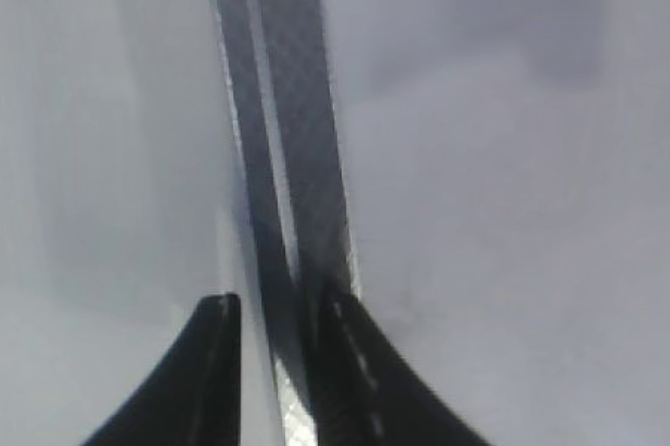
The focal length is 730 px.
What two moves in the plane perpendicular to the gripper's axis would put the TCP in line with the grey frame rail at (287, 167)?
right 0.001 meters, up 0.032 meters
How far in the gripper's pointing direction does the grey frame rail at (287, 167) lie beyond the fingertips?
approx. 0.011 meters
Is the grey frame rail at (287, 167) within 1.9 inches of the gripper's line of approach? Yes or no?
yes
